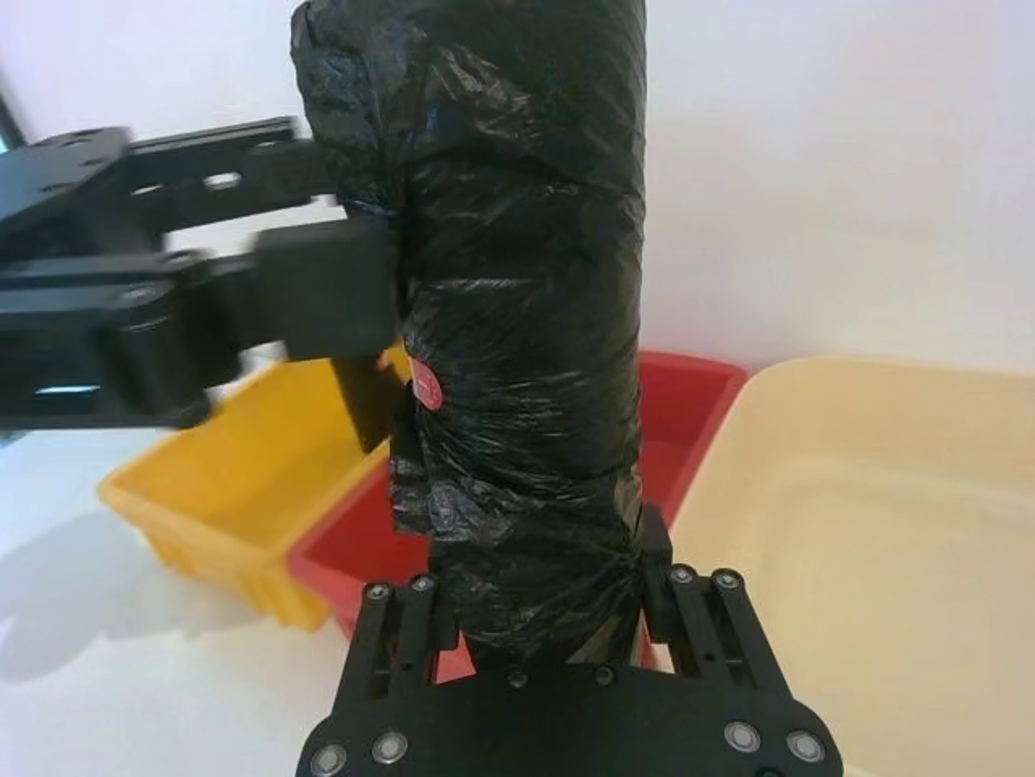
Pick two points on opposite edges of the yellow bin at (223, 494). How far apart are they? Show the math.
True size ~ 15.2 cm
Edge pixels: (183, 571), (360, 452)
Size in pixels = sqrt((360 - 183)**2 + (571 - 452)**2) = 213 px
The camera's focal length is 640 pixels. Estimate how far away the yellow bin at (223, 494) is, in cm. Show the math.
Depth = focal length * true size / size in pixels = 640 * 15.2 / 213 = 45.7 cm
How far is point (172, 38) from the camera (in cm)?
53.1
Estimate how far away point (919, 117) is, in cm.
31.1
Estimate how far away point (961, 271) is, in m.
0.337
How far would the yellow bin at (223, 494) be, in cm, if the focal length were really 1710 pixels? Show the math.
Depth = focal length * true size / size in pixels = 1710 * 15.2 / 213 = 122.0 cm
